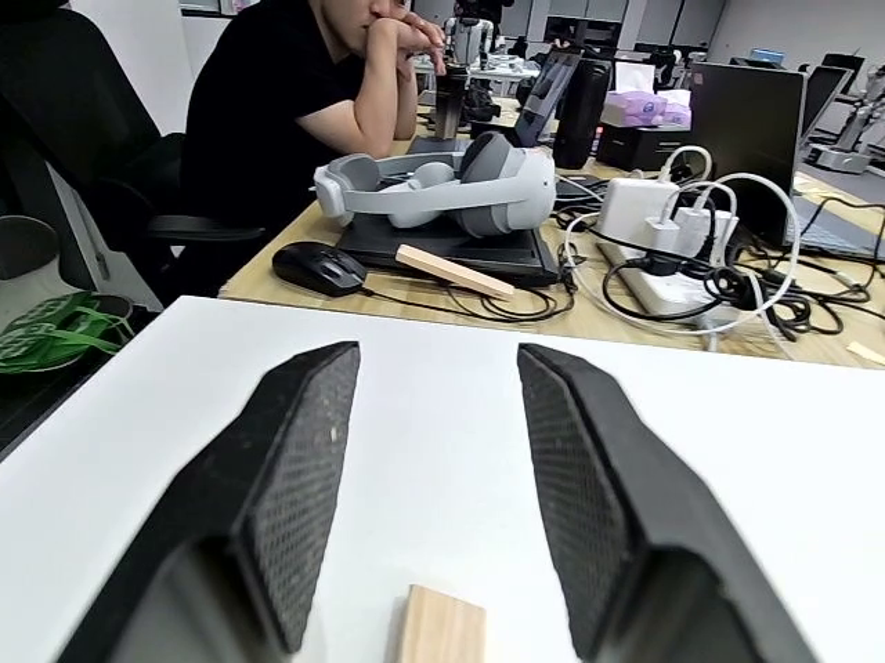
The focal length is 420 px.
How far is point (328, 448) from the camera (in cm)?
7.7
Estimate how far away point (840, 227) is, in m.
0.684
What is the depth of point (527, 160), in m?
0.479
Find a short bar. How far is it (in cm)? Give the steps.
Location: (443, 630)
Edge pixels: (403, 623), (487, 623)
Apparent size = 487 - 403 = 84 px
Actual size ≈ 3.9 cm
Distance = focal length × actual size / apparent size = 420 × 3.9 / 84 = 19.5 cm
